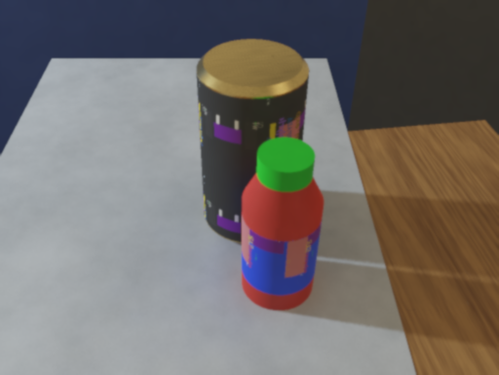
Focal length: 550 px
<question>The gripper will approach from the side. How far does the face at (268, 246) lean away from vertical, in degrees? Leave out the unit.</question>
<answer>0</answer>
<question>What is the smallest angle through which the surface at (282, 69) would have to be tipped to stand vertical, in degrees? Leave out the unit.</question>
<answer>90</answer>
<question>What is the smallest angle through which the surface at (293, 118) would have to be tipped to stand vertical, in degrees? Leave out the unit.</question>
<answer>0</answer>
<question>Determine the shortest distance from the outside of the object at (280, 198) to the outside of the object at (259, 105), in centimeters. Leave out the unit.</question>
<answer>0.8</answer>
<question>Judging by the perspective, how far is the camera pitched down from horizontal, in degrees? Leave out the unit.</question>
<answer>41</answer>
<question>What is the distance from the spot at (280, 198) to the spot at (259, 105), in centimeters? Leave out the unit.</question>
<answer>5.4</answer>
